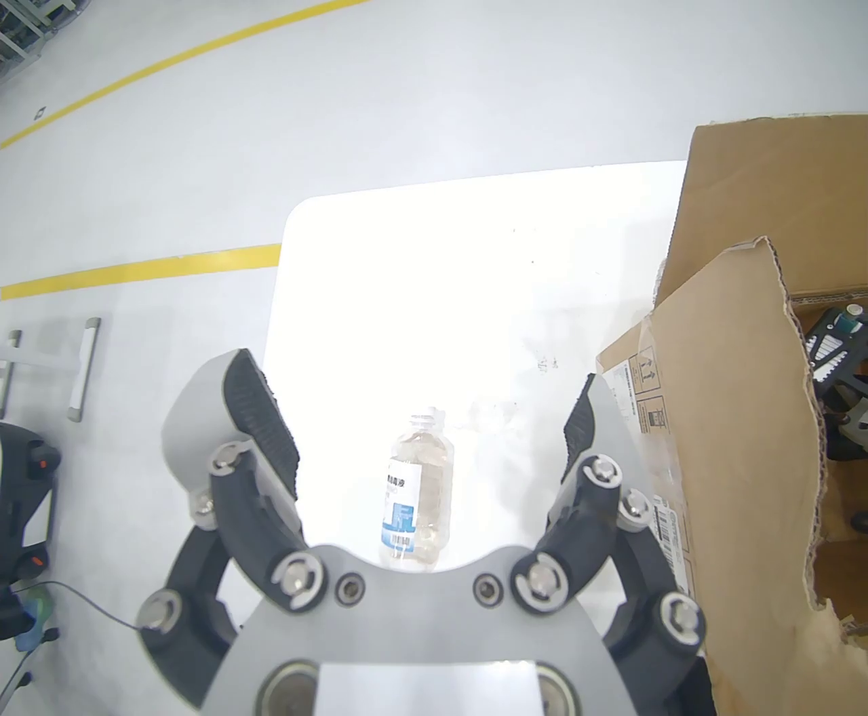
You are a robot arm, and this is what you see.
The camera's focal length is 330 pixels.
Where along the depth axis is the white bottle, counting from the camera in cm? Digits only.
34.4
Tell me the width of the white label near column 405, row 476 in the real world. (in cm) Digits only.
3.7
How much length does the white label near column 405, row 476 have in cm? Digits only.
9.0
